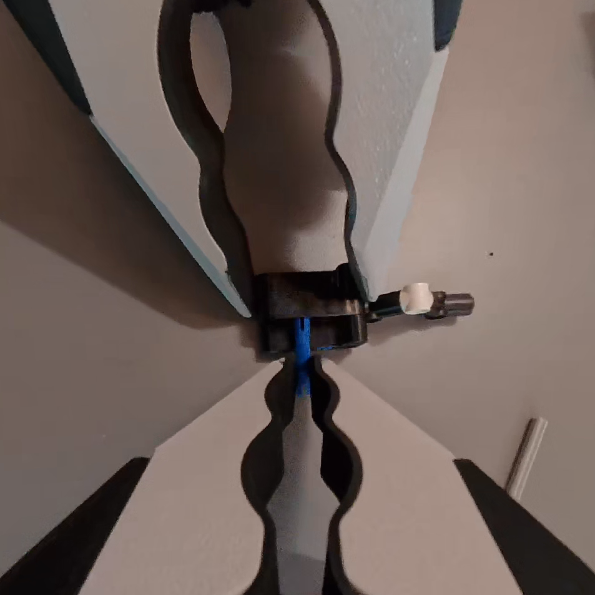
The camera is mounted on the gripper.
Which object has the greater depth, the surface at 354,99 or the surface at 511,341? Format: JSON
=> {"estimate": "surface at 511,341"}
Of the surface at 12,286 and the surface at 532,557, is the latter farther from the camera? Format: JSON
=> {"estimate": false}
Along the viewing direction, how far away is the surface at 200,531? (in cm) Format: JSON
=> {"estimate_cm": 7.3}
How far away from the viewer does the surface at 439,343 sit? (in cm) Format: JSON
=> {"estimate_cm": 17.1}
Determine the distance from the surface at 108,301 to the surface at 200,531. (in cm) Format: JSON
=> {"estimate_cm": 9.8}
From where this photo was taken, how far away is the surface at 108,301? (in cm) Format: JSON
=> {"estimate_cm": 15.5}
